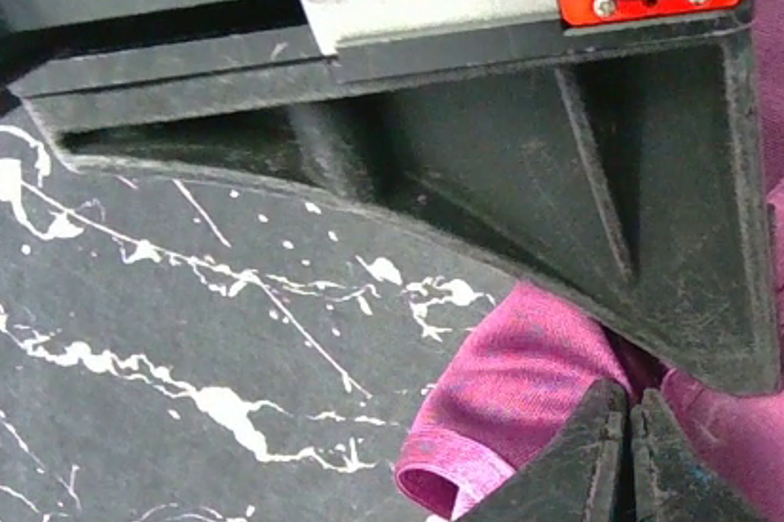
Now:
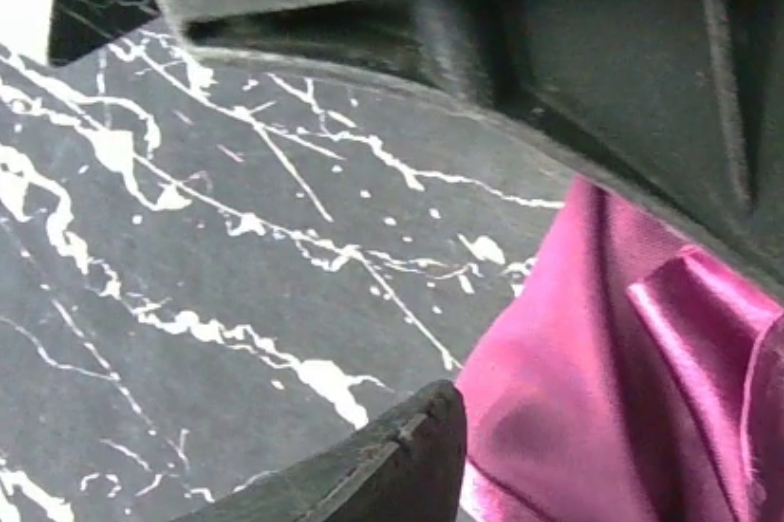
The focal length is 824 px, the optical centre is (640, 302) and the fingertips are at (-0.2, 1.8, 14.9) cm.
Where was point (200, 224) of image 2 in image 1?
[92, 253]
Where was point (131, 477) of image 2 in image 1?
[17, 519]
